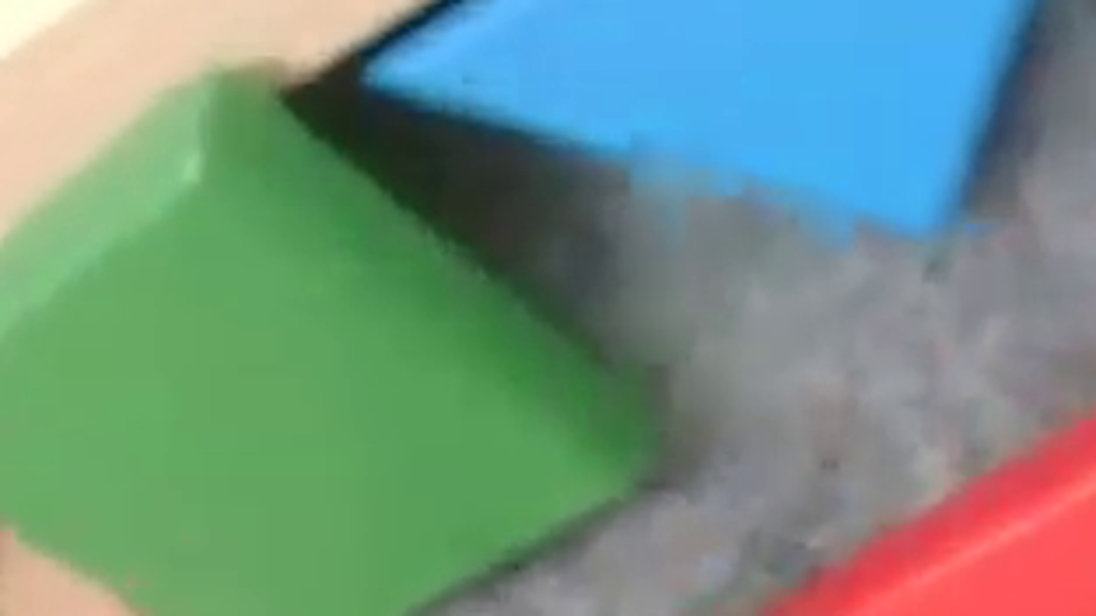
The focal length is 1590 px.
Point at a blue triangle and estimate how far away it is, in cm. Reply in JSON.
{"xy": [793, 12], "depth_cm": 8.7}
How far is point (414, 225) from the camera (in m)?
0.095
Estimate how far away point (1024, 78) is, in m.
0.094
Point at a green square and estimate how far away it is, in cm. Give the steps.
Pixel: (232, 386)
Edges: (16, 236), (452, 587)
Size in the image = sqrt((452 - 16)**2 + (587 - 236)**2) = 560 px
True size ~ 3.6 cm
Distance from the camera = focal length * true size / size in the image = 1590 * 3.6 / 560 = 10.2 cm
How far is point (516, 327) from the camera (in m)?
0.099
